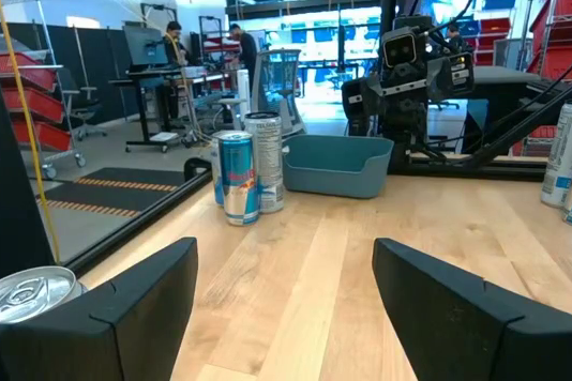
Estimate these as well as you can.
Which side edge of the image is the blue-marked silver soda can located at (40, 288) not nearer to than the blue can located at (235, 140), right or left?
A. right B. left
A

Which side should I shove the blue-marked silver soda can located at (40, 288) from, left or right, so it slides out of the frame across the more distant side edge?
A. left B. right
A

